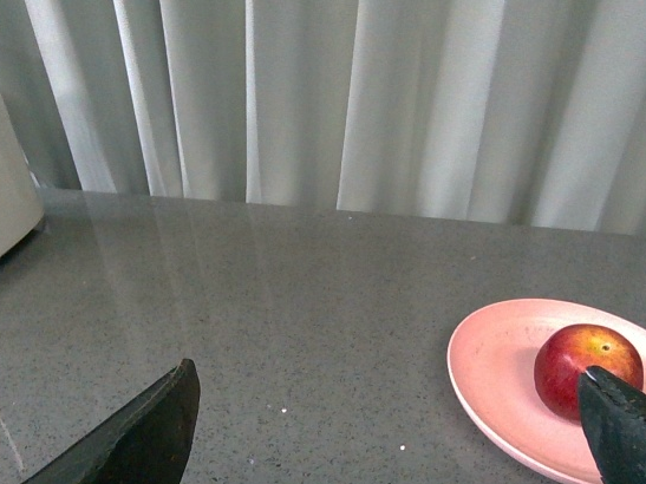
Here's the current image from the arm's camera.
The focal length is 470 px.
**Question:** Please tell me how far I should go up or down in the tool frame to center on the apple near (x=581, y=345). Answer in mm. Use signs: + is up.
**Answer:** -160

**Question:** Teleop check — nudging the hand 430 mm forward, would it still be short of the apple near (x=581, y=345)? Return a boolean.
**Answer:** false

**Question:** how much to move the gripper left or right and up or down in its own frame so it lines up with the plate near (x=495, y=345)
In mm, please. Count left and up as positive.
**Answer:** (-147, -223)

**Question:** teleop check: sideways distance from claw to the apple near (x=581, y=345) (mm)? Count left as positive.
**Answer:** -182

